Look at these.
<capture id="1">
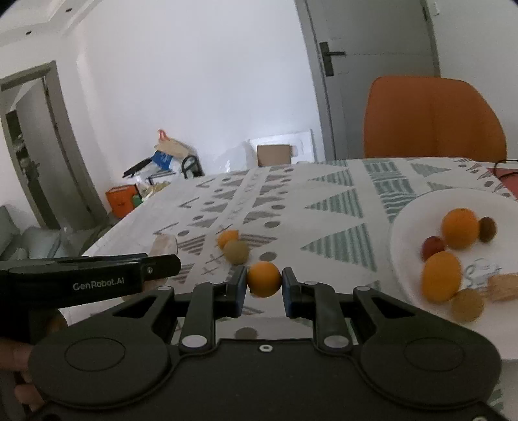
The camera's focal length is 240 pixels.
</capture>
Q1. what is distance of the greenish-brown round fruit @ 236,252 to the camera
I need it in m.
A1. That's 0.25 meters.

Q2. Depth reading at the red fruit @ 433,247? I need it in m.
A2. Close to 0.17 meters.

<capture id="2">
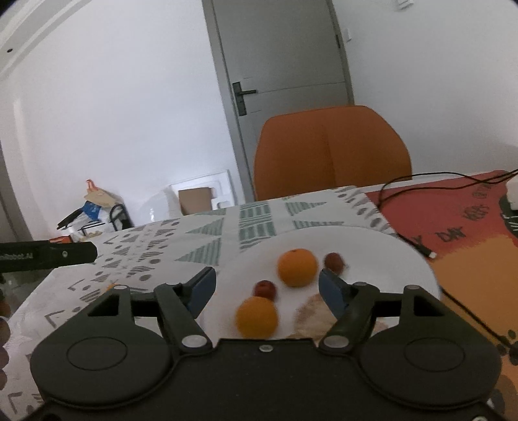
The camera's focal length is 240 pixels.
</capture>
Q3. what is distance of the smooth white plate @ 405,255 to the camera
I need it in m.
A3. Approximately 0.20 meters.

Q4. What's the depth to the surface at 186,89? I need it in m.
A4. I'd say 1.43 meters.

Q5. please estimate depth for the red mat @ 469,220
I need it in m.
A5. 0.28 meters from the camera.

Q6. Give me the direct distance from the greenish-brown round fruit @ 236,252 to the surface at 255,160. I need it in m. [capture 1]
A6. 1.51 meters or so.

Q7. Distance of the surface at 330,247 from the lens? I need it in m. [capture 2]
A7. About 0.26 meters.

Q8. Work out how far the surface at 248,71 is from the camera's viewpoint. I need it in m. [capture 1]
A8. 1.45 meters.

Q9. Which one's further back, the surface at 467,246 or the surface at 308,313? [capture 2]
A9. The surface at 467,246, by depth.

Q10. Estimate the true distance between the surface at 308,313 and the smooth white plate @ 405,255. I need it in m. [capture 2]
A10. 0.11 meters or so.

